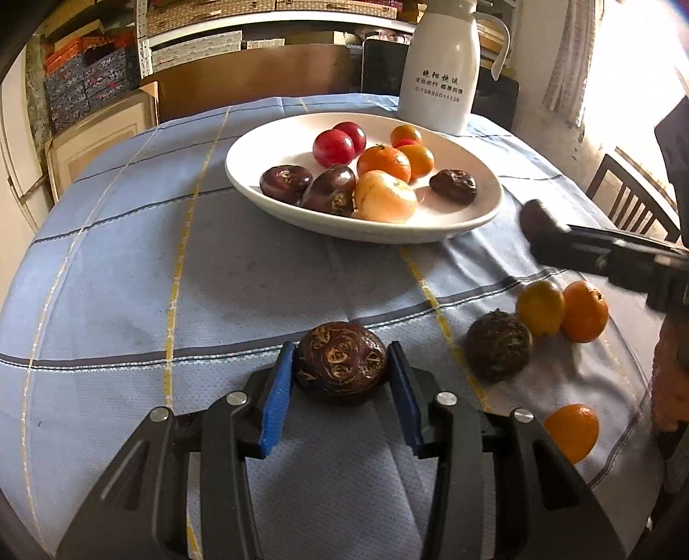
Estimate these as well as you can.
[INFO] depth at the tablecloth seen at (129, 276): 6.0 inches
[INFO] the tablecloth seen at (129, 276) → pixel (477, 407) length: 9.6 inches
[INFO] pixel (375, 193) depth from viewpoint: 6.2 inches
